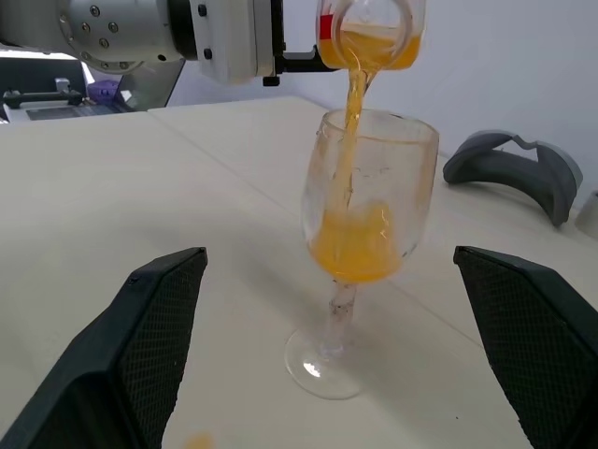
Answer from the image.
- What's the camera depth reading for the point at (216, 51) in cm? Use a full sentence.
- The point at (216, 51) sits 19.7 centimeters from the camera.
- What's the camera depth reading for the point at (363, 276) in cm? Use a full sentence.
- The point at (363, 276) sits 20.7 centimeters from the camera.
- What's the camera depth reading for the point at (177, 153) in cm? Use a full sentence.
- The point at (177, 153) sits 55.4 centimeters from the camera.
